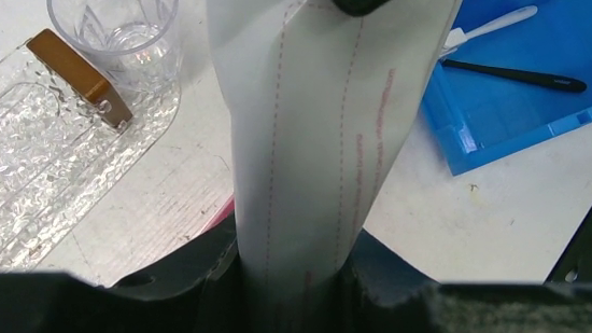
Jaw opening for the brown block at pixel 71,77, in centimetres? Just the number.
1.9
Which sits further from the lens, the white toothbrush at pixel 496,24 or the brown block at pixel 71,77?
white toothbrush
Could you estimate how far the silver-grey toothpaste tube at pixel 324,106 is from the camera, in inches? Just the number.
3.0
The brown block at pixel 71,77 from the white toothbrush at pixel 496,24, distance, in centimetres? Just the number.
37.1
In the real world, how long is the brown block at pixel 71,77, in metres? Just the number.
0.090
